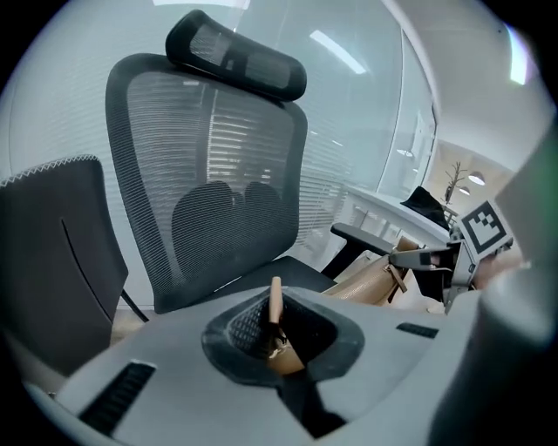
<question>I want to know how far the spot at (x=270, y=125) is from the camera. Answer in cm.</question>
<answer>31 centimetres.</answer>
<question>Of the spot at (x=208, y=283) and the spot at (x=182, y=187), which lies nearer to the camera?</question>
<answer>The spot at (x=182, y=187).</answer>
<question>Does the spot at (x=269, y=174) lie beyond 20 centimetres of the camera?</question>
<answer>Yes.</answer>
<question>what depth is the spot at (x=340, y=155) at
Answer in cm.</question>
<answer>55 centimetres.</answer>
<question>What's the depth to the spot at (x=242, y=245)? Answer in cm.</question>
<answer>33 centimetres.</answer>
